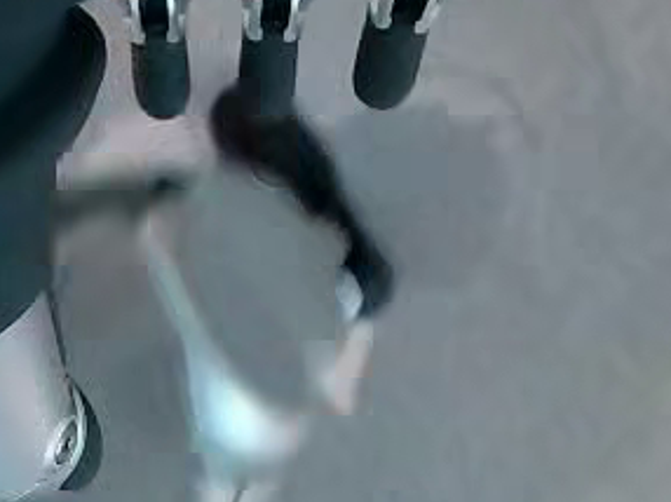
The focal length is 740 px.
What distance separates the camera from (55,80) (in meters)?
0.076

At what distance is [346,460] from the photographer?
556 mm

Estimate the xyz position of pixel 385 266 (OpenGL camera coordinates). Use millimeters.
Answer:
(34, -11, -546)

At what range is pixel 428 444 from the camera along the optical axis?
551 mm

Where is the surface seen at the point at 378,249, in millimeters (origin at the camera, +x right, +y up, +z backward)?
(29, 1, -547)

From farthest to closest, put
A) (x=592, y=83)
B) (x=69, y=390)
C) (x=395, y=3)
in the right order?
(x=592, y=83) > (x=395, y=3) > (x=69, y=390)

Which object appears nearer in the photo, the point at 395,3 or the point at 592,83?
the point at 395,3

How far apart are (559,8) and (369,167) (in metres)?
0.155

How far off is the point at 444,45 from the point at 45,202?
1.581ft

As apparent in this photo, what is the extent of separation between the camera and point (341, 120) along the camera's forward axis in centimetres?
54.4

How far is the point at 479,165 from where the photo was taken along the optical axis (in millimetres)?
537

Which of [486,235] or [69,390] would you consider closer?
[69,390]

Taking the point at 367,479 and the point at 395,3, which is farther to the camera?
the point at 367,479

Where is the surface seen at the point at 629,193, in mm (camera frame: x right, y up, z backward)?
(186, 37, -531)

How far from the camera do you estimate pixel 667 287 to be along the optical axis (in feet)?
1.753

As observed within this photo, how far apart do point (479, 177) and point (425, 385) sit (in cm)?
15.1

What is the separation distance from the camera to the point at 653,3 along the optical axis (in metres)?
0.520

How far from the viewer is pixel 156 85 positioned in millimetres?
178

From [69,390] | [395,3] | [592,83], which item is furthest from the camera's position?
[592,83]

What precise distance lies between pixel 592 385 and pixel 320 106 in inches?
10.44

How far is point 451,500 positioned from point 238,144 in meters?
0.306

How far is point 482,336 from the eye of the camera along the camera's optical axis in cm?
54.5

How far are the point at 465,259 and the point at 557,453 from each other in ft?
0.479
